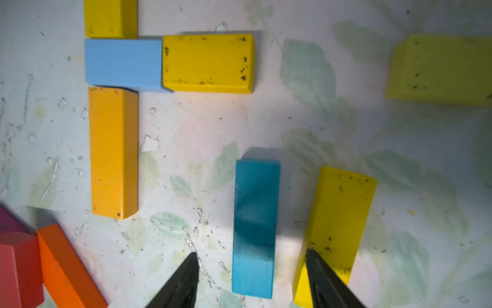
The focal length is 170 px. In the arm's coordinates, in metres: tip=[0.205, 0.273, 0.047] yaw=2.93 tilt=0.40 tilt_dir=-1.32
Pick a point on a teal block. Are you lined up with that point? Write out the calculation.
Teal block: at (254, 226)
Going straight down, the gripper lands at: (253, 238)
Error right in the image: about 0.000 m
Error up in the image: about 0.007 m
Image right, in the arm's axes = (cos(yaw), sin(yaw)) = (cos(2.93), sin(2.93)) = (-0.978, 0.210)
Image up, in the arm's axes = (-sin(yaw), cos(yaw)) = (-0.210, -0.978)
Move = error right * image right + error up * image up = 0.000 * (-0.978, 0.210) + 0.007 * (-0.210, -0.978) = (-0.001, -0.007) m
New position = tip + move = (0.205, 0.273) + (-0.001, -0.007) = (0.204, 0.266) m
Length of the move = sqrt((-0.001)^2 + (-0.007)^2) = 0.007 m
Lined up (within 0.02 m)? 0.007 < 0.02, so yes
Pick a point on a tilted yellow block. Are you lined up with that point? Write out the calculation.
Tilted yellow block: at (337, 226)
Going straight down, the gripper lands at: (253, 238)
Error right in the image: about 0.052 m
Error up in the image: about 0.010 m
Image right, in the arm's axes = (cos(yaw), sin(yaw)) = (cos(2.93), sin(2.93)) = (-0.978, 0.210)
Image up, in the arm's axes = (-sin(yaw), cos(yaw)) = (-0.210, -0.978)
Move = error right * image right + error up * image up = 0.052 * (-0.978, 0.210) + 0.010 * (-0.210, -0.978) = (-0.053, 0.001) m
New position = tip + move = (0.205, 0.273) + (-0.053, 0.001) = (0.152, 0.274) m
Length of the move = sqrt((-0.053)^2 + 0.001^2) = 0.053 m
Lined up (within 0.02 m)? 0.053 >= 0.02, so no
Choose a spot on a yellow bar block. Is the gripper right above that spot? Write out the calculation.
Yellow bar block: at (207, 64)
Going straight down, the gripper lands at: (253, 238)
Error right in the image: about -0.030 m
Error up in the image: about 0.103 m
Image right, in the arm's axes = (cos(yaw), sin(yaw)) = (cos(2.93), sin(2.93)) = (-0.978, 0.210)
Image up, in the arm's axes = (-sin(yaw), cos(yaw)) = (-0.210, -0.978)
Move = error right * image right + error up * image up = -0.030 * (-0.978, 0.210) + 0.103 * (-0.210, -0.978) = (0.008, -0.107) m
New position = tip + move = (0.205, 0.273) + (0.008, -0.107) = (0.213, 0.166) m
Length of the move = sqrt(0.008^2 + (-0.107)^2) = 0.107 m
Lined up (within 0.02 m)? 0.107 >= 0.02, so no
